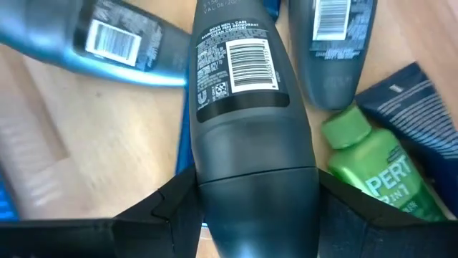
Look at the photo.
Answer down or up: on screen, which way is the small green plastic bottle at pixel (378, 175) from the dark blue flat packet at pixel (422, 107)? down
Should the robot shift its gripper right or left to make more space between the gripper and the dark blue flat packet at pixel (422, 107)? left
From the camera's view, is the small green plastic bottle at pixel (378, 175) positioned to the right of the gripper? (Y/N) Y
